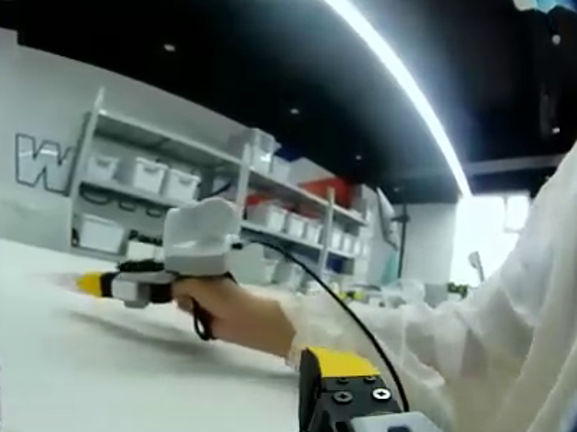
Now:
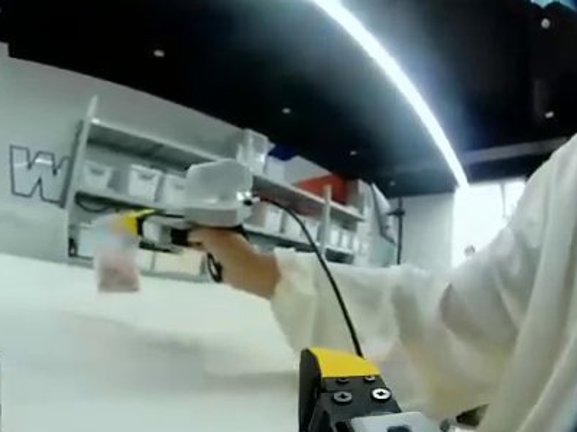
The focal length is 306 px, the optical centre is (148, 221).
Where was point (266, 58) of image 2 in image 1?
[277, 57]
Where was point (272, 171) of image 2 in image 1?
[277, 171]
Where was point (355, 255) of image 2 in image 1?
[355, 258]
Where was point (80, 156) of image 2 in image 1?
[86, 148]
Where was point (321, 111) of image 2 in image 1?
[329, 113]
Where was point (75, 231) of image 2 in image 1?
[79, 222]
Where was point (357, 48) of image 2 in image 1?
[368, 52]
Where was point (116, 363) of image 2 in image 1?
[122, 356]
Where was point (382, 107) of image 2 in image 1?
[390, 112]
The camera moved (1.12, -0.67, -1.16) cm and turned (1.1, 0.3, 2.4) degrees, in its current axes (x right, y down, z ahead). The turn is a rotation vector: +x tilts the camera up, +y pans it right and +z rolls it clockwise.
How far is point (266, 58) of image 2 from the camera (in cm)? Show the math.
Same point in image 1: (277, 57)
Lens distortion: too large to triangulate
Depth ≈ 282.4 cm
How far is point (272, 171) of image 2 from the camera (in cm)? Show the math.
Same point in image 1: (277, 171)
Lens distortion: too large to triangulate
Depth ≈ 389.6 cm
